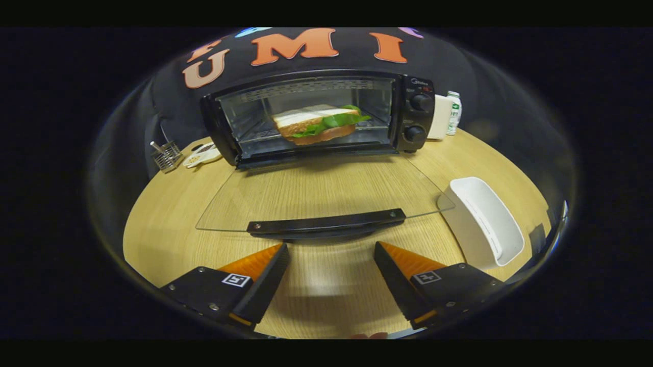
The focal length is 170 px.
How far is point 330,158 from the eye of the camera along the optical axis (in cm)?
30.2

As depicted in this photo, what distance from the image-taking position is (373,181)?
0.25 m

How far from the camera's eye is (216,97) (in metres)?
0.17

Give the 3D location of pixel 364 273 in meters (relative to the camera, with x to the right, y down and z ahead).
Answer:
(0.032, 0.092, 0.140)

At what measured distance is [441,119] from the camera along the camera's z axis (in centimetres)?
30.3

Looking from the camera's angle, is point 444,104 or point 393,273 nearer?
point 393,273

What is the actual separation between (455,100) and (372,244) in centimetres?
48.8

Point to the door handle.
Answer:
[326, 223]

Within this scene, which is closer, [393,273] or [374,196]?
[393,273]

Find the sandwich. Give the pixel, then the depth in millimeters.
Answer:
(319, 124), 212 millimeters

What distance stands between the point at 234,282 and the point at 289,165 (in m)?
0.25

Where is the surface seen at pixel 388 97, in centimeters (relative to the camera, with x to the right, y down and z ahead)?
(9.6, -17.6, 22.3)

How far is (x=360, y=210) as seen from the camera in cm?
20.7

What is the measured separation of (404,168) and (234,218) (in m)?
0.29

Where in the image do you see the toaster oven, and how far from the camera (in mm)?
(415, 114), 220 mm

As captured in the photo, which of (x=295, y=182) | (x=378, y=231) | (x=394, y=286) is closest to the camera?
(x=394, y=286)

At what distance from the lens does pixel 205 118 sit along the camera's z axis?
188 millimetres

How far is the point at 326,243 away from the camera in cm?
17.0

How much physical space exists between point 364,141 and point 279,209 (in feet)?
0.65

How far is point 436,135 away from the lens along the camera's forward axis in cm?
34.0
